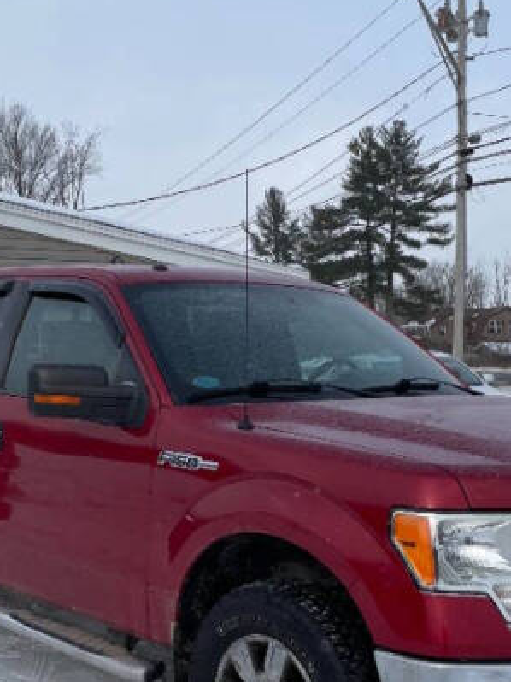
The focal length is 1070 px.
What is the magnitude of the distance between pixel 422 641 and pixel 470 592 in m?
0.19

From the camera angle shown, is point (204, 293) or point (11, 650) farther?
point (11, 650)

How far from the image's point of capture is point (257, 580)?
3511 millimetres

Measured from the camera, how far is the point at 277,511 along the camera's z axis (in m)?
3.22

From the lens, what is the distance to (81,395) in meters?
3.72

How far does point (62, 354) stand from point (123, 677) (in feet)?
4.53

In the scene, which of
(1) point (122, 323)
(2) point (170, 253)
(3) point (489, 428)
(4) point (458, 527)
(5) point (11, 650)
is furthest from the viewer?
(2) point (170, 253)

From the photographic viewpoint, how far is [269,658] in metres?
3.24

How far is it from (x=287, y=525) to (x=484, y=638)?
0.69m

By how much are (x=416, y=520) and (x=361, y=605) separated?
32cm

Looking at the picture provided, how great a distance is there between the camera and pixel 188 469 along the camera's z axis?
140 inches

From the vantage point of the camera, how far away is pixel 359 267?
5710 centimetres

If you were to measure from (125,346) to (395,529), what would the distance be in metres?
1.50

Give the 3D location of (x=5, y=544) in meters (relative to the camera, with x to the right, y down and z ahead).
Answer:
(-1.05, 0.85, 4.43)

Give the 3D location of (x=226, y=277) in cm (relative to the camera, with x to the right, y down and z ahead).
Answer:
(-12, -26, 459)

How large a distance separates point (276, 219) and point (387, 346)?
64876 mm

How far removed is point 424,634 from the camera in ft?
9.29

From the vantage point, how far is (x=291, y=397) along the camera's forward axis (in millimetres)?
3891

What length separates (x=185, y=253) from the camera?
15.0 m

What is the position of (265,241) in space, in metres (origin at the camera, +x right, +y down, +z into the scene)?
(0.66, -6.18, 68.38)

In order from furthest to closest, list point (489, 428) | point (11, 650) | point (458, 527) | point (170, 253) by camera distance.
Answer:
point (170, 253) → point (11, 650) → point (489, 428) → point (458, 527)

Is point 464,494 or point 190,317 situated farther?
point 190,317

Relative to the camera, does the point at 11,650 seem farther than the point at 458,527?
Yes
